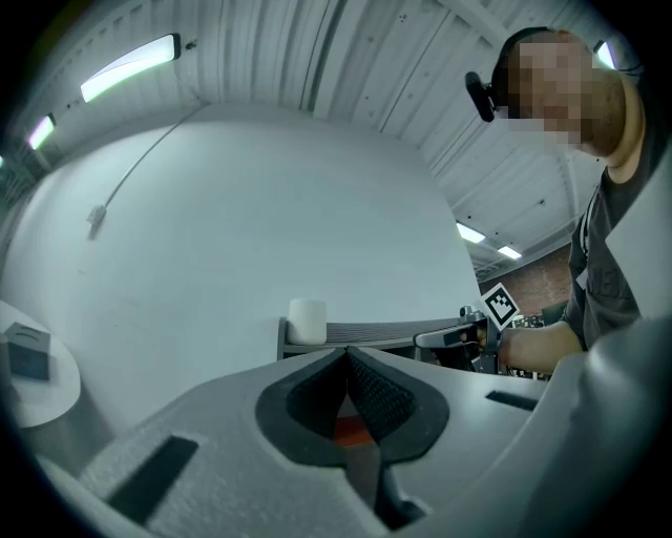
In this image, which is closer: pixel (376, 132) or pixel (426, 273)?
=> pixel (426, 273)
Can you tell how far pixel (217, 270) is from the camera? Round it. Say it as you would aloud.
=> forty-one centimetres
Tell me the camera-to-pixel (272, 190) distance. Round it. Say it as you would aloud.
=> fifty-seven centimetres
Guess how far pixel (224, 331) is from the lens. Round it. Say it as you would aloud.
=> thirty-six centimetres
